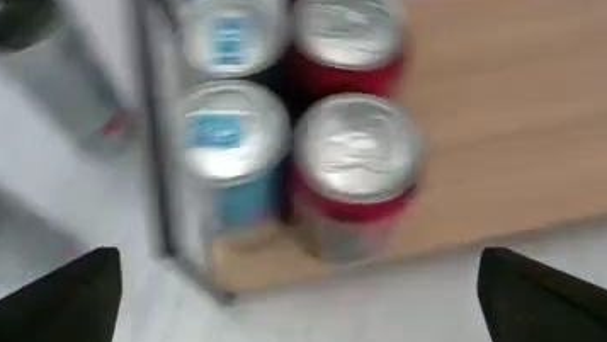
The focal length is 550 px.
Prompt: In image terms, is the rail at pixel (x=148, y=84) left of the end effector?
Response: yes

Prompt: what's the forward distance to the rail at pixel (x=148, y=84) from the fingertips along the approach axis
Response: 6.1 inches

